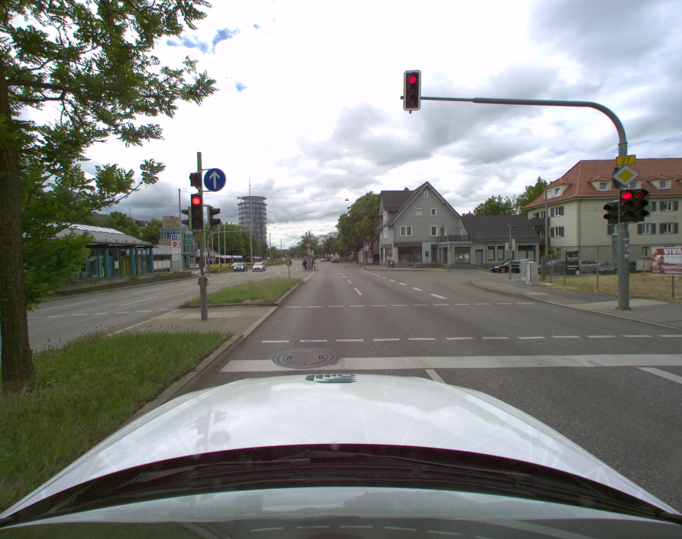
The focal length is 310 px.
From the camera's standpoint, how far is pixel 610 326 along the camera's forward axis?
23.2ft

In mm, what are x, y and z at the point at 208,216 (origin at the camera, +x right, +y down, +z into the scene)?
(-3388, -1326, 7575)

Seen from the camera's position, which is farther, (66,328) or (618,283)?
(618,283)

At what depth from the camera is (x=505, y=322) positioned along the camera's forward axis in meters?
7.36

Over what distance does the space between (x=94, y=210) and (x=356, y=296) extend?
9.93 meters

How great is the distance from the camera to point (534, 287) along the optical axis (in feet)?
45.2

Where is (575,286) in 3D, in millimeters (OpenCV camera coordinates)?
(10069, 718, 13740)

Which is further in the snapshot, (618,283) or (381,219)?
(381,219)

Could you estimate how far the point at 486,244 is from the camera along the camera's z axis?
4038cm

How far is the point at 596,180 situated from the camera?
41385 millimetres

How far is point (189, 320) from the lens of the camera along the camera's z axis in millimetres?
7734

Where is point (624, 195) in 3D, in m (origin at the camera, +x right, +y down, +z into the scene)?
(35.90, -9.35, 40.28)

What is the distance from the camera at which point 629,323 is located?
7321 mm

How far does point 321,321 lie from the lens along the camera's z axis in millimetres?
7562

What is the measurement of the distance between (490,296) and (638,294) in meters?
4.24

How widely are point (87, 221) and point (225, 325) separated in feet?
13.2

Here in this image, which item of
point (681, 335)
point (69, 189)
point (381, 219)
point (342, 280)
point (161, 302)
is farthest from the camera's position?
point (381, 219)

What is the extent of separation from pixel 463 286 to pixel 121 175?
15892 mm

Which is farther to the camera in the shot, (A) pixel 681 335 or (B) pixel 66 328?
(B) pixel 66 328

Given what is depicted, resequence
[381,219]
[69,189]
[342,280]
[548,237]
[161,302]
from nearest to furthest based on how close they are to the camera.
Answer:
1. [69,189]
2. [161,302]
3. [342,280]
4. [548,237]
5. [381,219]

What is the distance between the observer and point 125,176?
3762 millimetres

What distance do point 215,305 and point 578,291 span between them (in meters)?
13.3

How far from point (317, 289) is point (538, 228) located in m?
46.0
